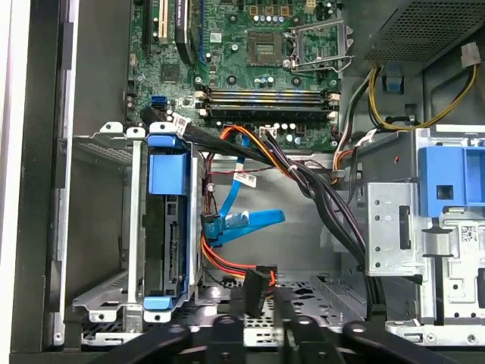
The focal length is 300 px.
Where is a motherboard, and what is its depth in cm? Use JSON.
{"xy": [253, 64], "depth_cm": 34.7}
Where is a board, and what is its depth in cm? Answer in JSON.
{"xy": [248, 49], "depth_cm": 34.9}
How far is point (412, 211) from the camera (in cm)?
19.6
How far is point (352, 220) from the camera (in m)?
0.245
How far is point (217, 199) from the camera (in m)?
0.351
